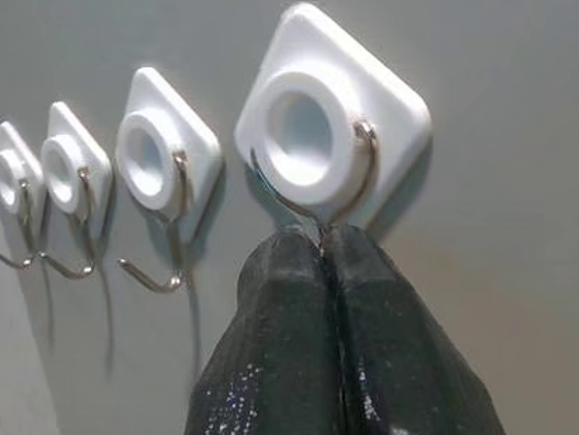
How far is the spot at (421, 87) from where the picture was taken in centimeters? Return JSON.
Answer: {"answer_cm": 10.4}
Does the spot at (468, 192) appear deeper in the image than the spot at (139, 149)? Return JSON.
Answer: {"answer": false}
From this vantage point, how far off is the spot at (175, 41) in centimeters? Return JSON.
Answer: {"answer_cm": 15.0}
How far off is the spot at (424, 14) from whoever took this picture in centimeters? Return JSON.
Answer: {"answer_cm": 10.0}
